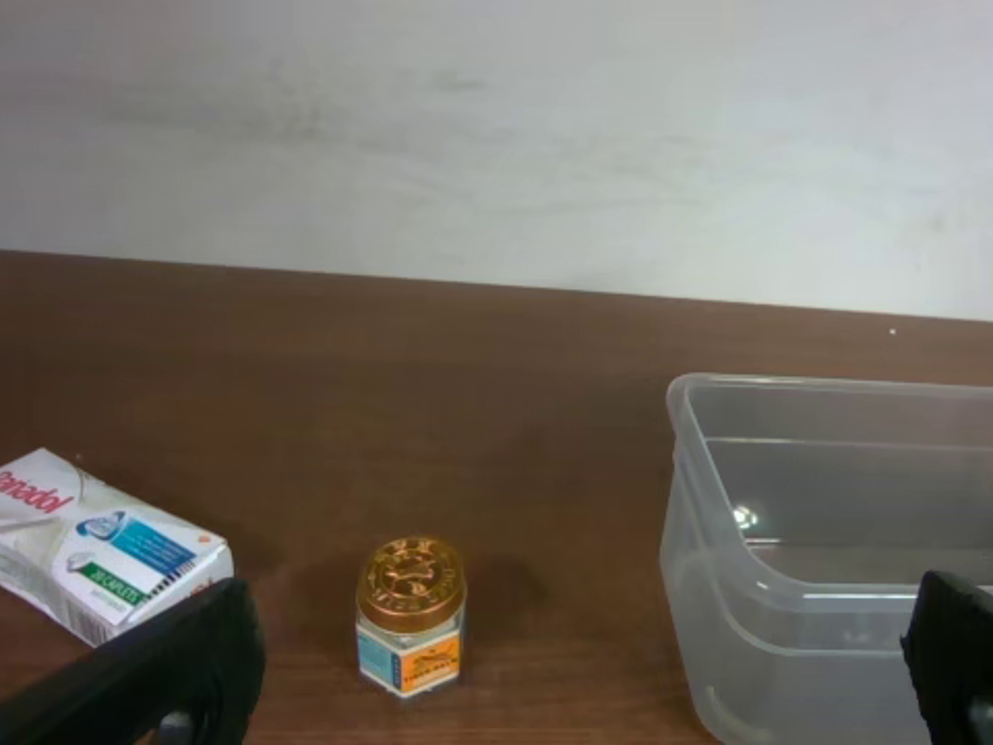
In a list sorted by increasing x-coordinate, would an object exactly at the image centre come after or before the container near (x=853, y=485)?
=> before
Would the centre of the photo get closer to the box near (x=36, y=526) if the box near (x=36, y=526) were nudged slightly rightward?
=> yes
If the picture stays fixed, which way must the frame move to put the container near (x=853, y=485) in the centre, left or right?
=> right
